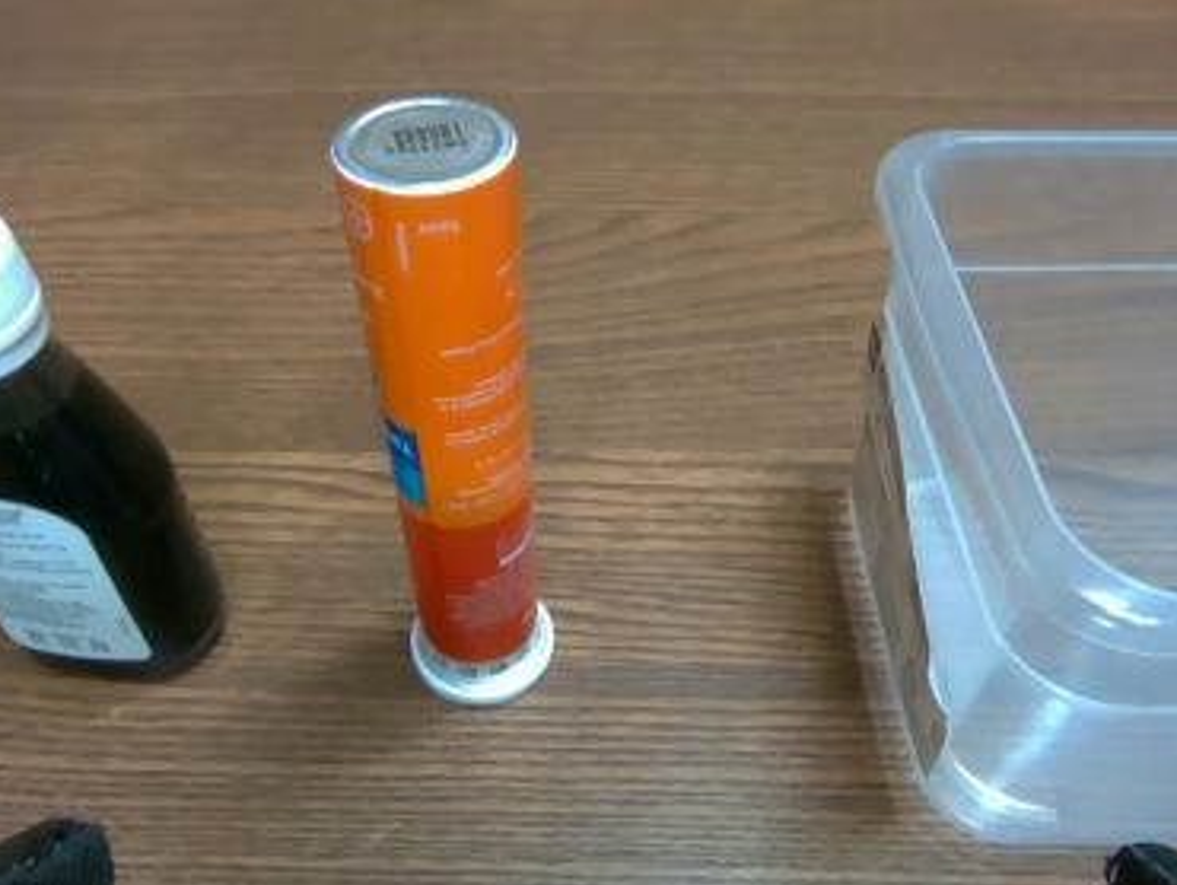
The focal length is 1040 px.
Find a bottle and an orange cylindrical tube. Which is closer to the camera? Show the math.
Bottle: pixel (49, 501), depth ≈ 19.8 cm
Orange cylindrical tube: pixel (424, 157), depth ≈ 14.8 cm
Comparison: 14.8 < 19.8
Closer to the camera: orange cylindrical tube
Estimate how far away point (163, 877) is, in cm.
21.5
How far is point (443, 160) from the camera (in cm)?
14.7
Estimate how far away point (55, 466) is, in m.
0.196
